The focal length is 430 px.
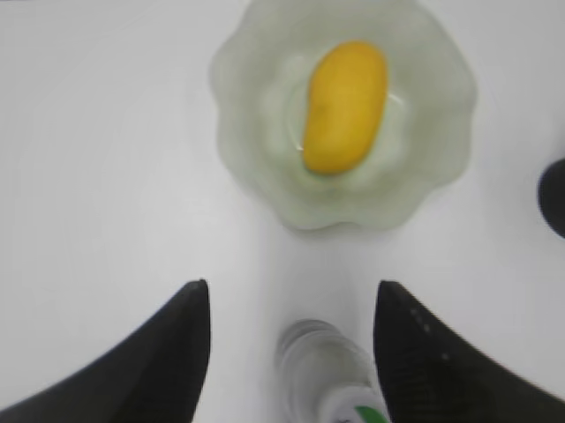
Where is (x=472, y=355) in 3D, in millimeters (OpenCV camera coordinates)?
(35, 30, 81)

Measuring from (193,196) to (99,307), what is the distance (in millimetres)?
117

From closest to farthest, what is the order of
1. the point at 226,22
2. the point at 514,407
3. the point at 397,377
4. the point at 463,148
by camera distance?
the point at 514,407
the point at 397,377
the point at 463,148
the point at 226,22

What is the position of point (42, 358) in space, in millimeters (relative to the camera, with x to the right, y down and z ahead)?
(-189, 129, 346)

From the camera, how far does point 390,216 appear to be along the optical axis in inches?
13.14

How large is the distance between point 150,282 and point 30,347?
0.104m

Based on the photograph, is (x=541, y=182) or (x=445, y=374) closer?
(x=445, y=374)

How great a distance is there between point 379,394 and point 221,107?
228mm

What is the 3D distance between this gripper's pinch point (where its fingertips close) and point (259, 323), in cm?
25.0

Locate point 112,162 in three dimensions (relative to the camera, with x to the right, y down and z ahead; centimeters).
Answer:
(-14.6, -2.8, 37.5)

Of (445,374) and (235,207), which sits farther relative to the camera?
(235,207)

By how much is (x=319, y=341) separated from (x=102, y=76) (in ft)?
0.961

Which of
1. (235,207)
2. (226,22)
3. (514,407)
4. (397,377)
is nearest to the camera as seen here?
(514,407)

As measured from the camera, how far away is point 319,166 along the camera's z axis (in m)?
0.350

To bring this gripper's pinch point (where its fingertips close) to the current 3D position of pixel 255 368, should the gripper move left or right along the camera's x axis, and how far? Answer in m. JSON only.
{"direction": "left", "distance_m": 0.025}

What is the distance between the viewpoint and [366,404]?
0.194 meters

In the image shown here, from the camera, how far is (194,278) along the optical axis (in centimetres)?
36.2

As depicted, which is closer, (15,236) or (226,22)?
(15,236)

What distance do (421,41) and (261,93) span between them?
14.0 cm

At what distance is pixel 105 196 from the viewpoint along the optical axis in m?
0.370

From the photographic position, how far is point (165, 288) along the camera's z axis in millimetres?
359

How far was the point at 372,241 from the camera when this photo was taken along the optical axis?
1.232ft

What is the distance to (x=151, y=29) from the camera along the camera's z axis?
397 mm

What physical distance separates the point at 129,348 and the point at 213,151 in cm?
30.7

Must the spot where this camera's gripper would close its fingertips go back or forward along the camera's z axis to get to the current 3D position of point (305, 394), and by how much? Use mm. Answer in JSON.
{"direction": "forward", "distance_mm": 111}

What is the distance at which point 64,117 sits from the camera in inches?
14.92

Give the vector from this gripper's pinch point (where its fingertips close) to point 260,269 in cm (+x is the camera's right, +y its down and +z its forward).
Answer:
(-2.1, 2.7, 24.6)
